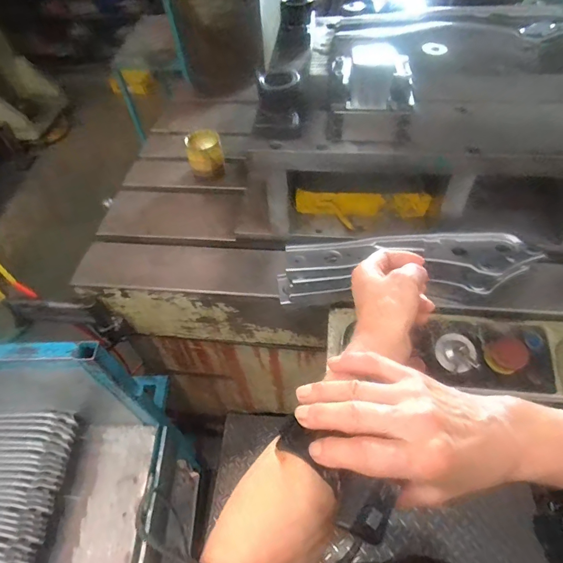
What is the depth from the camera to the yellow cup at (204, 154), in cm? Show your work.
Edge pixels: (204, 129), (204, 178)
Physical span across the line of sight ≈ 12.2 cm
Span in pixels = 178 - 129 = 49 px
Focal length ≈ 390 px
Depth = focal length × physical span / span in pixels = 390 × 12.2 / 49 = 97.1 cm
